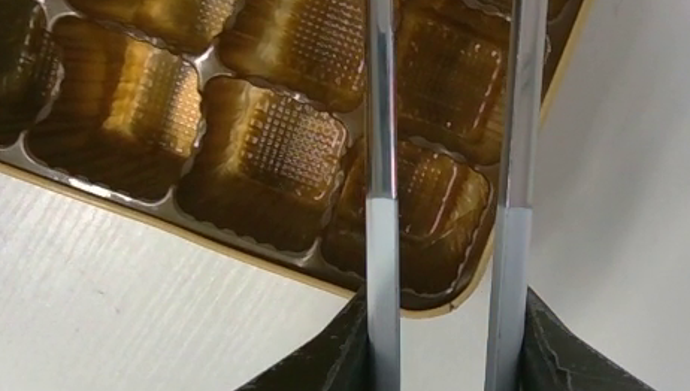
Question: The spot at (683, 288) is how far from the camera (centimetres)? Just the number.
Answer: 22.7

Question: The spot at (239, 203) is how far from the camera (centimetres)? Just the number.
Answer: 21.0

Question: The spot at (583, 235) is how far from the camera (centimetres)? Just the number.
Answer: 23.0

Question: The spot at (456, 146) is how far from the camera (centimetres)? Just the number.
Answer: 22.4

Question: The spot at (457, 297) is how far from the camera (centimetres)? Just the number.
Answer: 18.1

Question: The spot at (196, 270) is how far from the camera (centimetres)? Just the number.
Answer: 25.1

